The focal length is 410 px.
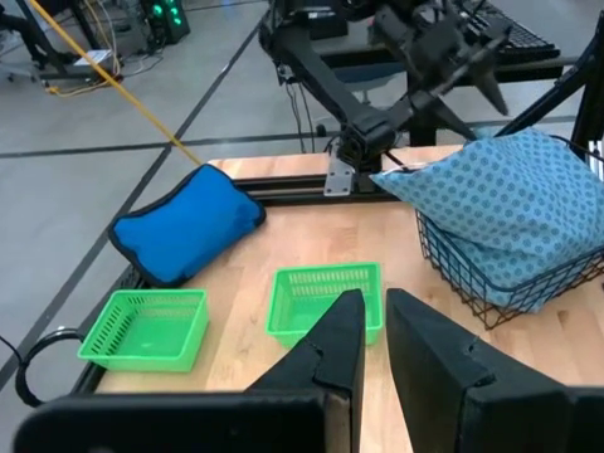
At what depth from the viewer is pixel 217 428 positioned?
36mm

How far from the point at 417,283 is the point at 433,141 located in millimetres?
413

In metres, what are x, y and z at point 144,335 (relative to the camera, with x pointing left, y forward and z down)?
(0.238, 0.635, 0.165)

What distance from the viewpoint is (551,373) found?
0.470 metres

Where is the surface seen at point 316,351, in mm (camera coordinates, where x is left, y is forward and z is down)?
(-3, 69, 21)

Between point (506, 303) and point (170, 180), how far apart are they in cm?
235.2

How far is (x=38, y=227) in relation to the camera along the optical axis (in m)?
2.441

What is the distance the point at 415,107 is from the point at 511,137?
6.04 inches

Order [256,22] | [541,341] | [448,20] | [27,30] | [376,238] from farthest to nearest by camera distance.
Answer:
[256,22], [27,30], [376,238], [541,341], [448,20]

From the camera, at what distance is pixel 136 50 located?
4592 millimetres

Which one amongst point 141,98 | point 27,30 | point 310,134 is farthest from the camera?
point 27,30

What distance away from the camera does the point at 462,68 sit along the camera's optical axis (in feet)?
1.575

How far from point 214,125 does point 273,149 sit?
65.0 centimetres

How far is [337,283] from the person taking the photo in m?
0.606

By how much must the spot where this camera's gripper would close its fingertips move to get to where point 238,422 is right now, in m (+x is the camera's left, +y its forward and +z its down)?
(0.025, -0.073, -0.003)

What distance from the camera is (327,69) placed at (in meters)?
0.724

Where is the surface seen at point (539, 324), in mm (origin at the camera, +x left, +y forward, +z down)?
(-320, 521, 132)

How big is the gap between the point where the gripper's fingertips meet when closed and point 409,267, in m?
0.553

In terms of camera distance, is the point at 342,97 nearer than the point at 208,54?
Yes

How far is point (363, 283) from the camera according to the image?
0.601 meters

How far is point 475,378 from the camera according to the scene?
5.8 cm

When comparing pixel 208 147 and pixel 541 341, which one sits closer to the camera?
pixel 541 341

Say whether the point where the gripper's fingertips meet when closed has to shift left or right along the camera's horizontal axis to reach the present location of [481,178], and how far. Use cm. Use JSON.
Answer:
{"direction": "right", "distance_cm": 21.0}

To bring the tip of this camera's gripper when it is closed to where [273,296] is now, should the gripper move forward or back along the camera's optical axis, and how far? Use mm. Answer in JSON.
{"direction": "forward", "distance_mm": 464}

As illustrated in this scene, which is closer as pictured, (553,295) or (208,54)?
(553,295)

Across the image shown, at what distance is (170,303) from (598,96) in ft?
2.333

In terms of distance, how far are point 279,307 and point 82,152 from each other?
9.819ft
